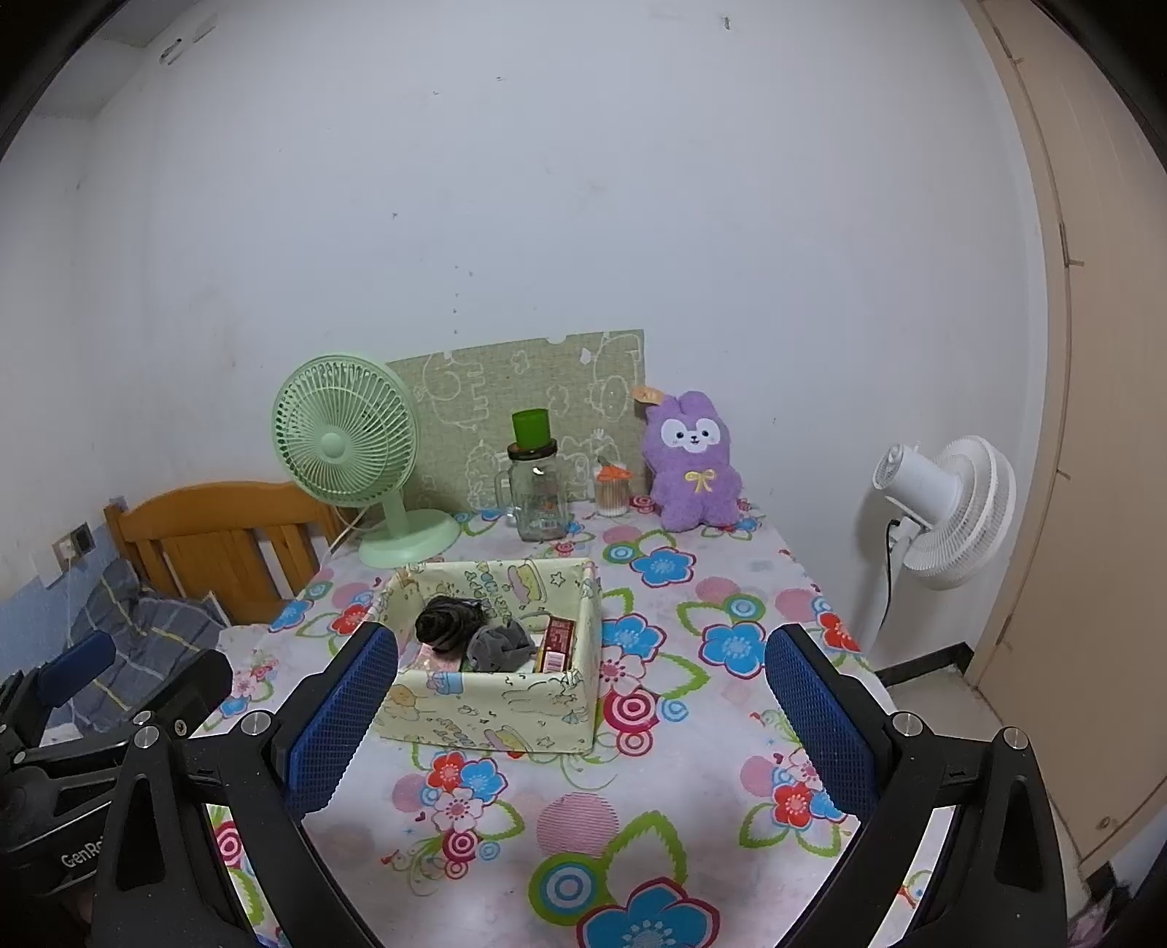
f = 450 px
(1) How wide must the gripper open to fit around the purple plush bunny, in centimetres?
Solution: 11.6 cm.
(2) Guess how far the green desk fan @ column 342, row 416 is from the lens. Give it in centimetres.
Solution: 49.4 cm.
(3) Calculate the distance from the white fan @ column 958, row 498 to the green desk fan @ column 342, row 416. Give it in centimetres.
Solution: 94.0 cm.
